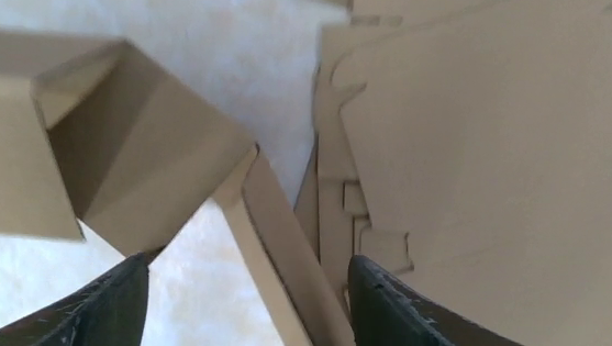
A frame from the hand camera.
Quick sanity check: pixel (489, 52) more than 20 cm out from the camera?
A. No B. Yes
B.
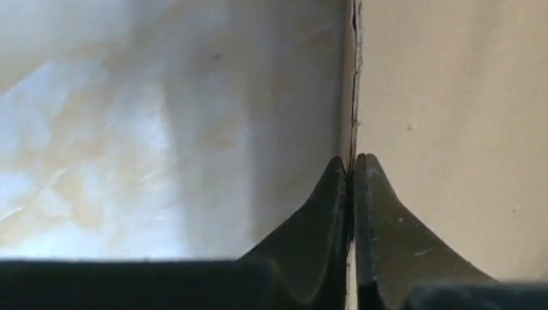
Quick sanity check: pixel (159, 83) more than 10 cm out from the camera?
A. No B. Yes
B.
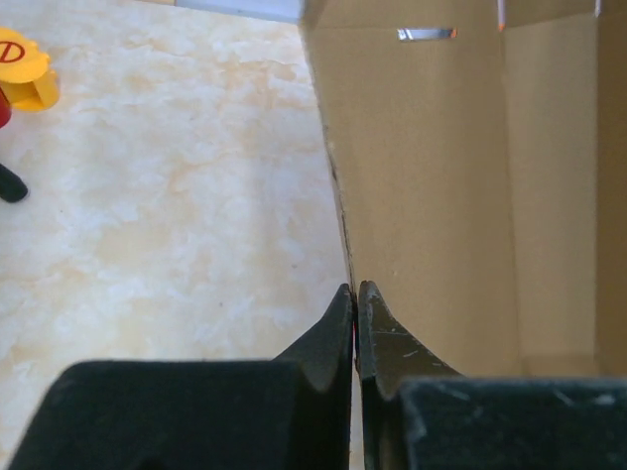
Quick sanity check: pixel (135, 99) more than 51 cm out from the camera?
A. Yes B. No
B.
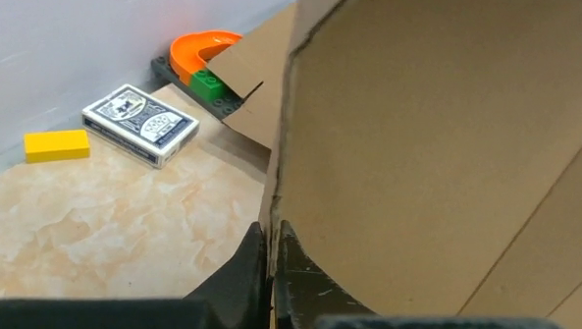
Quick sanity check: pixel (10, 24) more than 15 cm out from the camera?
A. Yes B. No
A.
